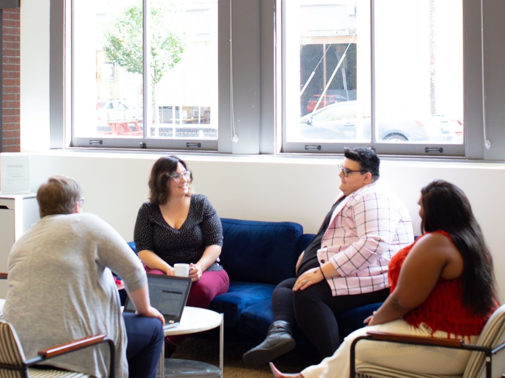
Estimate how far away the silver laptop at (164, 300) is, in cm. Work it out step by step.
Edges: (127, 295), (181, 314)
Actual size ≈ 29.3 cm
Apparent size = sqrt((181 - 127)^2 + (314 - 295)^2) = 57 px
Focal length ≈ 690 px
Depth = focal length * actual size / apparent size = 690 * 29.3 / 57 = 354.7 cm
